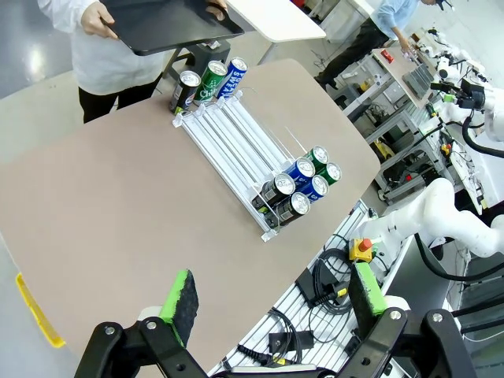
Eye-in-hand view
Q1. Not the length, the width: how wide is the black can at column 280, row 187? (in meters) Format: JSON
A1. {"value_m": 0.050}

Q2. Compare the blue can at column 237, row 70 with the dark tray: which one is closer to the camera? Format: JSON
A2. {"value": "dark tray"}

Q3. Based on this photo, what's the distance between the blue can at column 237, row 70 and the dark tray at column 151, row 27? (in meters) Format: JSON
A3. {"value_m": 0.256}

